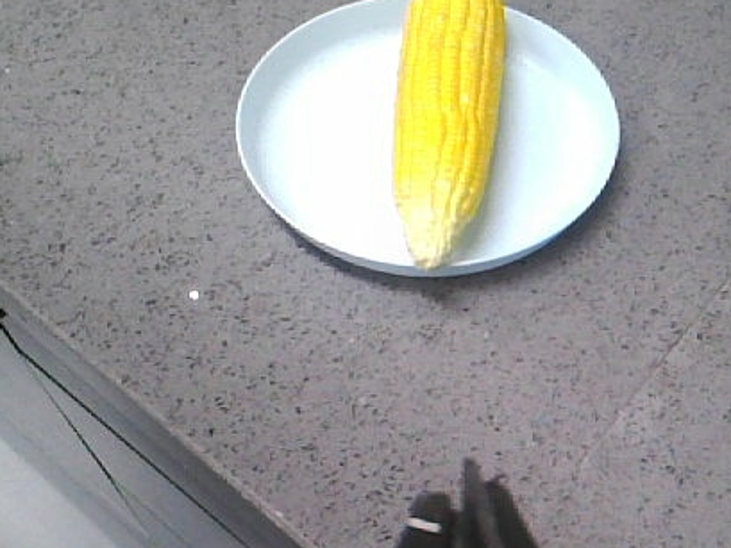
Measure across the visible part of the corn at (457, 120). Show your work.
Actual span ≈ 4.6 cm
Endpoints: (396, 114), (496, 124)
Span in the image = √((496 - 396)² + (124 - 114)²) = 100 px
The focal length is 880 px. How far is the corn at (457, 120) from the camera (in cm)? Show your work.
Distance = focal length · actual span / span in the image = 880 · 4.6 / 100 = 40.5 cm
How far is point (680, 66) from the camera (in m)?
0.482
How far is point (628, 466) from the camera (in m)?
0.348
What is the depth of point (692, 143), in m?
0.450
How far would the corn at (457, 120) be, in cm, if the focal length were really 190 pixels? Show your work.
Distance = focal length · actual span / span in the image = 190 · 4.6 / 100 = 8.7 cm
